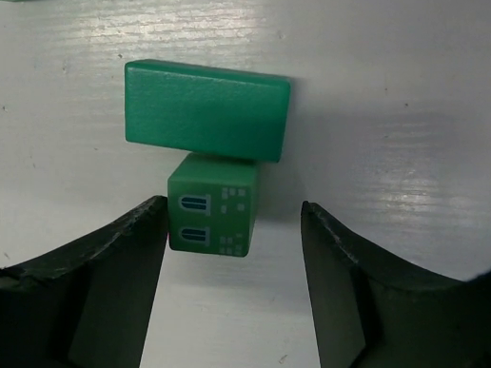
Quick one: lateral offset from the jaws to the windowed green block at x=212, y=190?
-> left 0.006 m
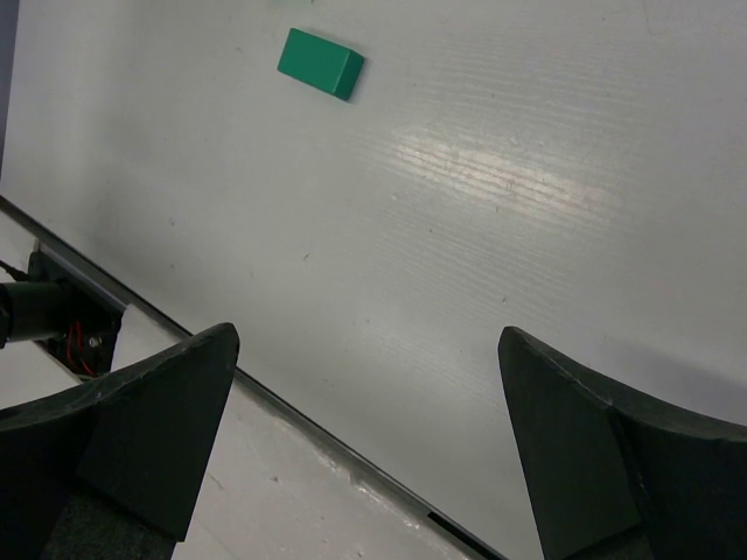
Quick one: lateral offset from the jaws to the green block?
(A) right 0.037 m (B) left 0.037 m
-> B
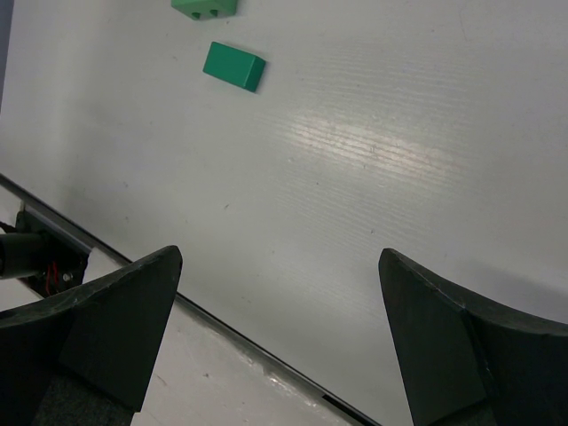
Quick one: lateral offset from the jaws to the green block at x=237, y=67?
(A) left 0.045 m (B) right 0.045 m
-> A
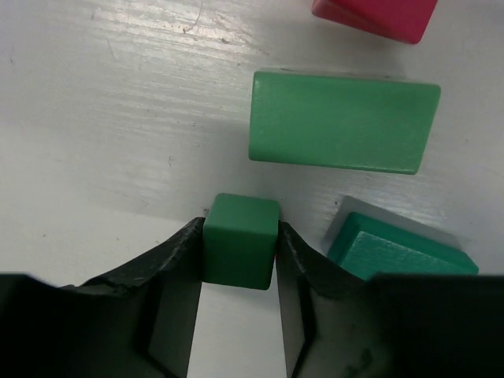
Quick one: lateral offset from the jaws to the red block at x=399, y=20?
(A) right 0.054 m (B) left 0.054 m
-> A
